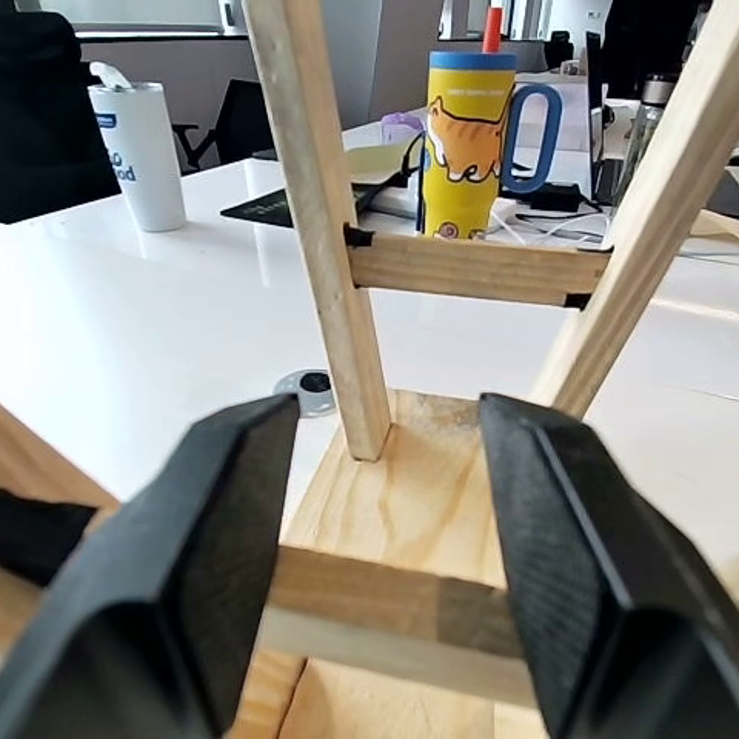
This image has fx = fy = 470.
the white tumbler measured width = 0.08 metres.
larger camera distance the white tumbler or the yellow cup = The white tumbler.
